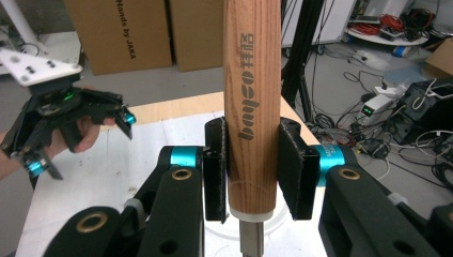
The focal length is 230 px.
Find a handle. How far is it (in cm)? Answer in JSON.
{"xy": [251, 102], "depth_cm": 9.0}
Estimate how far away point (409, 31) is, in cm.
215.0
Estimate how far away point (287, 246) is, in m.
0.365
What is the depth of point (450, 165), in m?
1.259
